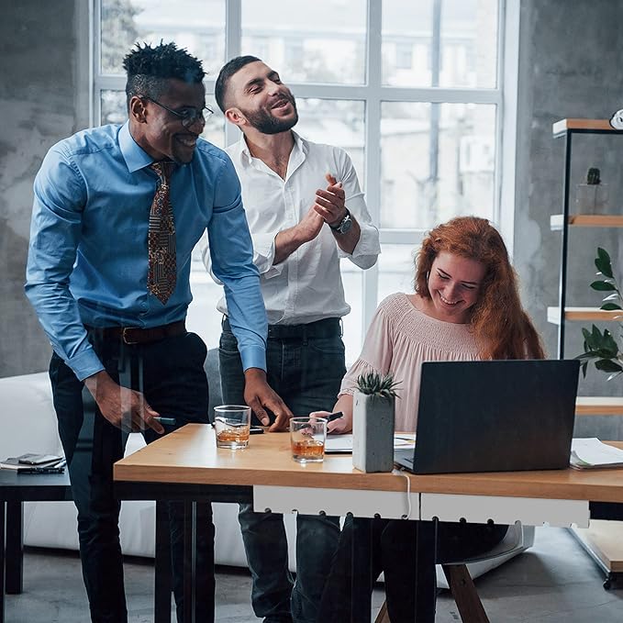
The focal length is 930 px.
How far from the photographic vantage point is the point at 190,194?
2.23 metres

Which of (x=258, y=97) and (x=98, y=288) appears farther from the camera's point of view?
(x=258, y=97)

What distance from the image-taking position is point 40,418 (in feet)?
10.1

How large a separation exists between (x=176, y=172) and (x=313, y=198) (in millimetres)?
600

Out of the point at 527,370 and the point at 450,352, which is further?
the point at 450,352

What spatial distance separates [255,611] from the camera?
251 centimetres

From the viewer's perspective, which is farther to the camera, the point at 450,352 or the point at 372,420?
the point at 450,352

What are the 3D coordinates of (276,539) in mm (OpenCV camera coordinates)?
(-94, 615, 2516)

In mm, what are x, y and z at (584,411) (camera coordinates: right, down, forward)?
(1076, 395, 3689)

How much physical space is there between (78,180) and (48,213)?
0.11 m

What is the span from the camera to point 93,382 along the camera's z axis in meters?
2.03

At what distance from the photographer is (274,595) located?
248 cm

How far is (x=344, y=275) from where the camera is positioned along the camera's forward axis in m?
4.76

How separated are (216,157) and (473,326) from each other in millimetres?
746

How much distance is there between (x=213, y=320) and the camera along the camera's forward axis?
15.4ft

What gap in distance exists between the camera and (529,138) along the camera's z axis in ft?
15.0

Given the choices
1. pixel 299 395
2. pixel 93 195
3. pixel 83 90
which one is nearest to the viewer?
pixel 93 195

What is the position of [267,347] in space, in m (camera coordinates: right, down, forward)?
(-0.12, 0.10, 2.60)

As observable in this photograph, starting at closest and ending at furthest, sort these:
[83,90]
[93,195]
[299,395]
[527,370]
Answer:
[527,370]
[93,195]
[299,395]
[83,90]

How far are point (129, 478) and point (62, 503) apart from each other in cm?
174

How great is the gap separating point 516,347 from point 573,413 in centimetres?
59

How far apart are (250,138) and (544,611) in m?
1.58

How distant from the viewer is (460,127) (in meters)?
4.79
